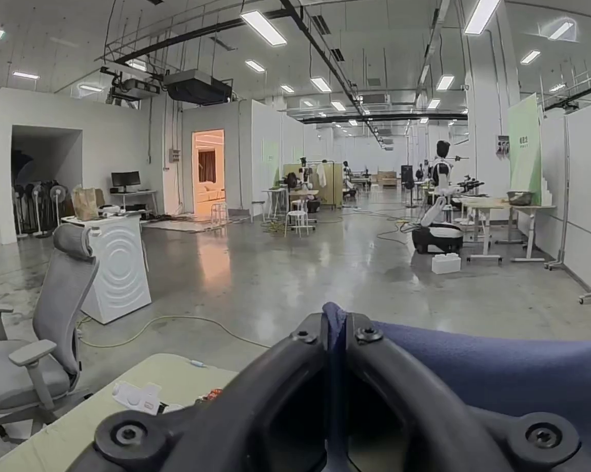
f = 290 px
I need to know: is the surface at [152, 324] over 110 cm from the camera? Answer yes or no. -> yes
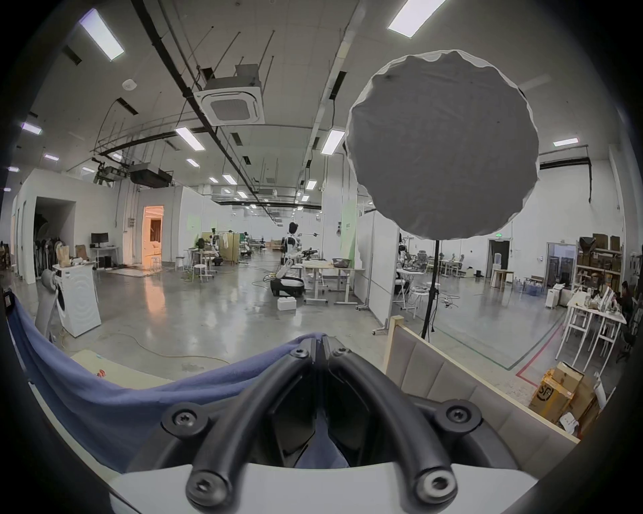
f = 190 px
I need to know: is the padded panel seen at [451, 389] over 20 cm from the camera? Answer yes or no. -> yes
